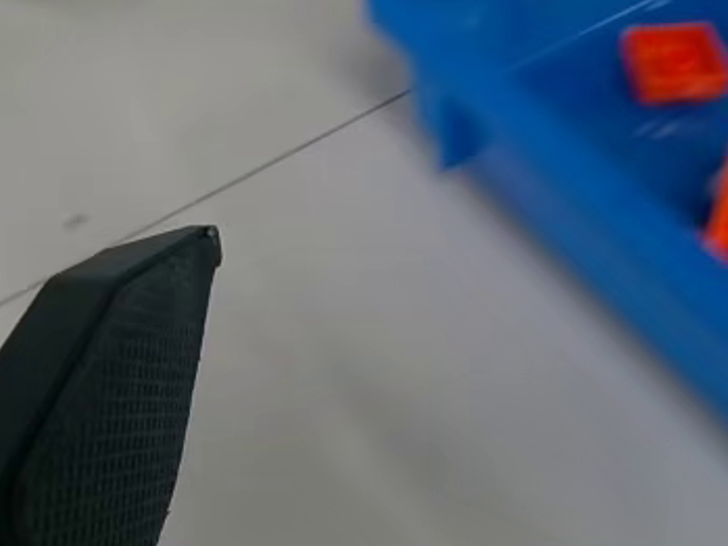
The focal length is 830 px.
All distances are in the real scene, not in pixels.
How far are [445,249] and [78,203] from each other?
124mm

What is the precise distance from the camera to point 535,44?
28.8 centimetres

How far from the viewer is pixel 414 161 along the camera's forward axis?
10.82 inches

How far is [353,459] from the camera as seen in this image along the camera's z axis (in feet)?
0.687

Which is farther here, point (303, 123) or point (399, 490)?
point (303, 123)

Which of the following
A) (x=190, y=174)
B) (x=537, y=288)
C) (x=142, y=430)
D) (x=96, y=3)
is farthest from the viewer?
(x=96, y=3)

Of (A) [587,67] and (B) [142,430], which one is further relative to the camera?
(A) [587,67]

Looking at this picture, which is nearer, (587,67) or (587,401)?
(587,401)

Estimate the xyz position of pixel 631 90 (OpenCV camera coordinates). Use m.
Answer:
(0.094, -0.064, 0.277)

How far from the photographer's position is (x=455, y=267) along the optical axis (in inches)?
9.77

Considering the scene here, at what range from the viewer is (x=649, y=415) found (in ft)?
0.701

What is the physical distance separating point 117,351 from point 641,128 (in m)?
0.232

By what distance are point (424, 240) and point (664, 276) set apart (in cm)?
9.3

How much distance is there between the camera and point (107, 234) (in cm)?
27.0

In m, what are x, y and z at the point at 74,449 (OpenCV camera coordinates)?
(-0.023, 0.014, 0.068)

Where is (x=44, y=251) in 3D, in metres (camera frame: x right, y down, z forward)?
(-0.100, -0.007, 0.268)

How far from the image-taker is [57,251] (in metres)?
0.268

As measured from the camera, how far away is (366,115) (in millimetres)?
290

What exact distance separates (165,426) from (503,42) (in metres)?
0.227

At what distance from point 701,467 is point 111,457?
0.170 metres

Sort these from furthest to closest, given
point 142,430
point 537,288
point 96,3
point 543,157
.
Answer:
1. point 96,3
2. point 537,288
3. point 543,157
4. point 142,430

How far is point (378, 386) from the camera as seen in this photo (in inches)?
8.86

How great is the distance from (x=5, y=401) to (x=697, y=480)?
0.586ft
